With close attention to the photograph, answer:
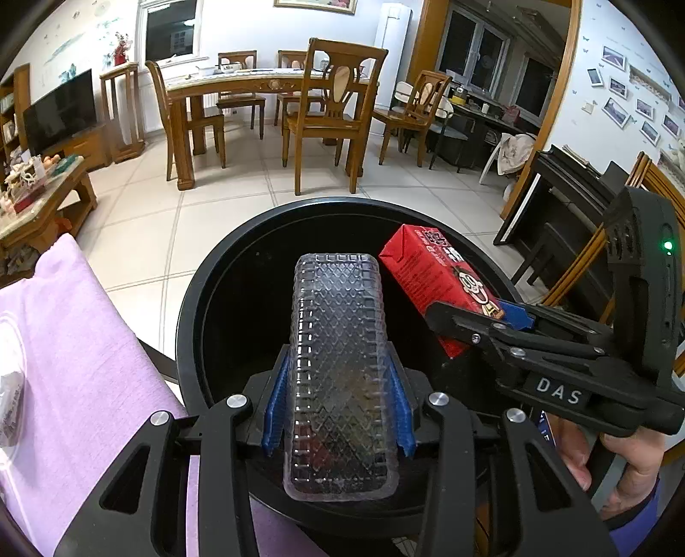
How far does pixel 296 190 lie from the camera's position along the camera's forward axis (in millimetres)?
1624

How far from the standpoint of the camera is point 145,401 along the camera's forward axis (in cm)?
10.9

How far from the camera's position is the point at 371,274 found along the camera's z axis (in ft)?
0.414

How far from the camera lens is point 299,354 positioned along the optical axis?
0.099 meters

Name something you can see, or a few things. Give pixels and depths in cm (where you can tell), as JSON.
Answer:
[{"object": "open black trash bin", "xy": [189, 308], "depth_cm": 14.9}, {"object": "carton", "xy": [432, 274], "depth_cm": 15.6}, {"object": "lilac cloth", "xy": [76, 342]}, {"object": "clear ribbed plastic tray", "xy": [338, 364]}]

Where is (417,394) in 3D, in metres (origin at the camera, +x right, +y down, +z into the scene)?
(0.028, 0.038, 0.084)

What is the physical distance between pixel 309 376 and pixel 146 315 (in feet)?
3.771

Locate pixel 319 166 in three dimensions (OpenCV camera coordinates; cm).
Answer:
(-14.7, -97.2, 199.1)

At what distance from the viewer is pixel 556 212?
1274mm

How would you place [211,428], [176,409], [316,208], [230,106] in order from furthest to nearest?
[230,106]
[316,208]
[176,409]
[211,428]

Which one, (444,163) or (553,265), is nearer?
(553,265)

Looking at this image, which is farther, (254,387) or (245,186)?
(245,186)

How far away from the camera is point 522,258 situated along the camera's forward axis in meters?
1.677

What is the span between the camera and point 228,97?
201.3cm

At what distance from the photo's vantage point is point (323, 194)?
1695 mm

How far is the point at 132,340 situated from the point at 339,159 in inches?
86.09

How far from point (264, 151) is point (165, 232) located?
1.274 m

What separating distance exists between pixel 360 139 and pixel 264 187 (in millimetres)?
721
